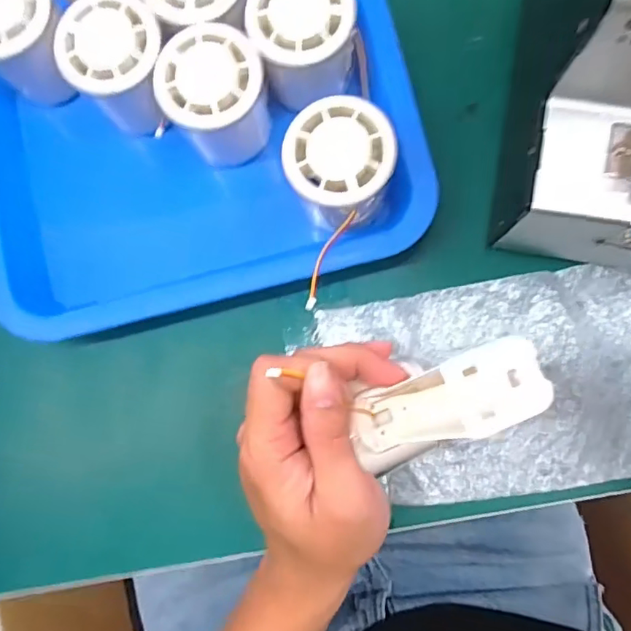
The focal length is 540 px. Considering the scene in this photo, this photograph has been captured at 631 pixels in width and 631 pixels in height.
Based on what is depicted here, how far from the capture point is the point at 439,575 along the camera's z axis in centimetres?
44.6

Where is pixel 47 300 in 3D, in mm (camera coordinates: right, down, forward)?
(-162, -9, 325)

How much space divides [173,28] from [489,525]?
1.381 ft

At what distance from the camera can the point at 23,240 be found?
0.328 m

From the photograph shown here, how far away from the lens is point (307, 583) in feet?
0.856

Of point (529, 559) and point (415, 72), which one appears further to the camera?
point (529, 559)

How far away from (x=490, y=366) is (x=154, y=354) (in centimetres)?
23.0

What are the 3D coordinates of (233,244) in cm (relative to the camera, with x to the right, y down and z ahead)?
(-5.7, -4.9, 37.3)

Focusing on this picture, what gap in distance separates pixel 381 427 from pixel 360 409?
0.043 ft

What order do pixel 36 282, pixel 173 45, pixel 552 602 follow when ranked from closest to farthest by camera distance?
pixel 173 45, pixel 36 282, pixel 552 602

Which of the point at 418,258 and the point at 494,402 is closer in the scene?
the point at 494,402

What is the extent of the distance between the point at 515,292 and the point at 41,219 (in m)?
0.294

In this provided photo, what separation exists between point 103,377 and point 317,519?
177mm

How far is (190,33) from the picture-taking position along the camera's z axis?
294 mm

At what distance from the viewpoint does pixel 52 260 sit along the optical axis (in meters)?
0.336

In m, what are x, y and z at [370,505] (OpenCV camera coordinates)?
(0.025, 0.085, 0.238)

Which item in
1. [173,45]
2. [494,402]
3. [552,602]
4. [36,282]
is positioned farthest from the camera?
[552,602]

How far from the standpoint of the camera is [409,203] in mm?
308

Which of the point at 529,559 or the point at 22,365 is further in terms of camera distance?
the point at 529,559

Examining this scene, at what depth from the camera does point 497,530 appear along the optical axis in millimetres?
437

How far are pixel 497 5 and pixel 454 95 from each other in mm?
65

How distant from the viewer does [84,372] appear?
0.341 metres

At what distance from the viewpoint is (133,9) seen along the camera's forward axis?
0.299 metres
